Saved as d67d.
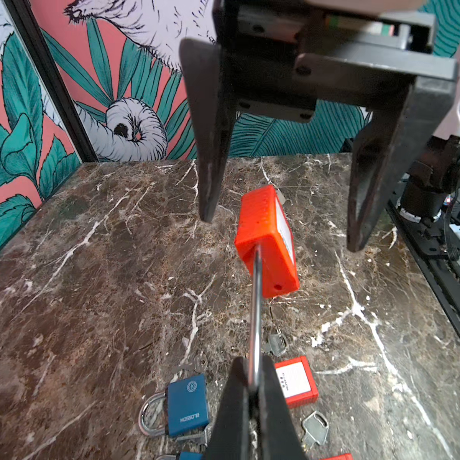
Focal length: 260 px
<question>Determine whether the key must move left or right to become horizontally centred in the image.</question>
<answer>left</answer>
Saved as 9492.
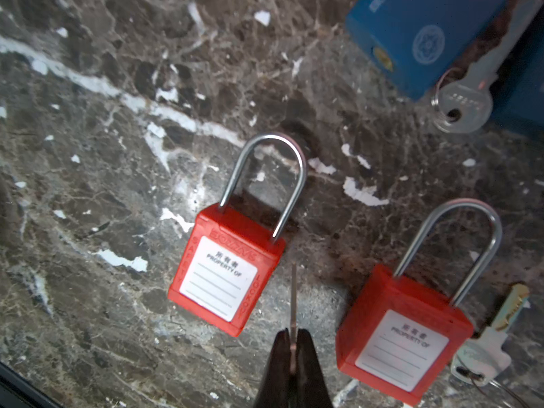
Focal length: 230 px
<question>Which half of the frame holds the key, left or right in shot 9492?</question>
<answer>right</answer>
